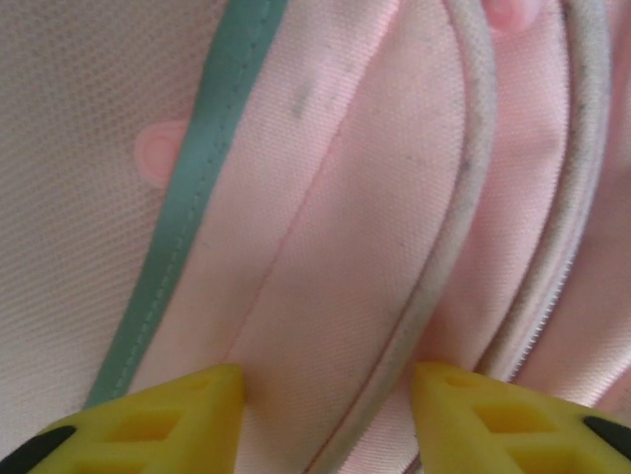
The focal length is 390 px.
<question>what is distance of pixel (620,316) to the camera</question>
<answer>~8.0 cm</answer>
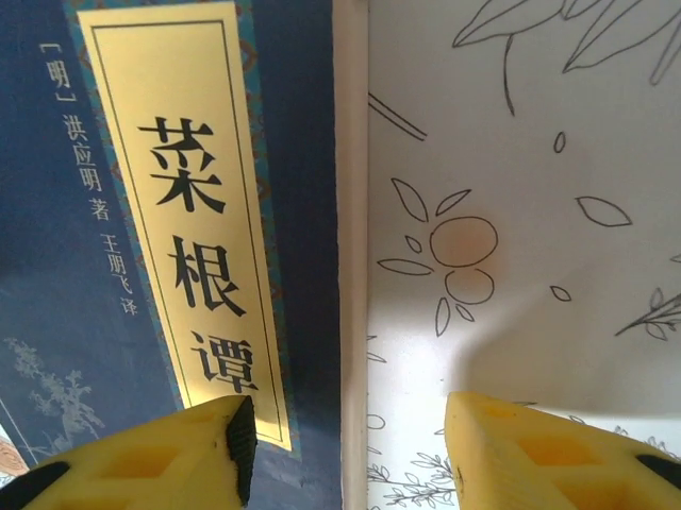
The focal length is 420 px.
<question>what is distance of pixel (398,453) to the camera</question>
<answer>~11.3 cm</answer>
